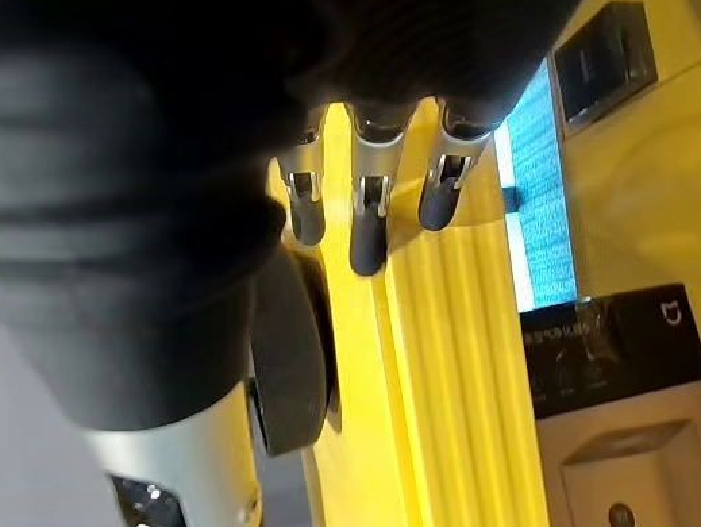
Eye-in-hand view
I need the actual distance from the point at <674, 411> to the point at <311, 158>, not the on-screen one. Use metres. Roughly 0.553 metres.
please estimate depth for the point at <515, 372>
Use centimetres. Roughly 15.7 centimetres.
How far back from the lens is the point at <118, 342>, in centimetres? Roughly 6.0 centimetres.
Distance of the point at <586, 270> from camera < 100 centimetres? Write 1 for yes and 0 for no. 1
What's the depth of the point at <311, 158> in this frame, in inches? Roughly 5.2 inches.
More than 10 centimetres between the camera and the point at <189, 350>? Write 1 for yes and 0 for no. 0
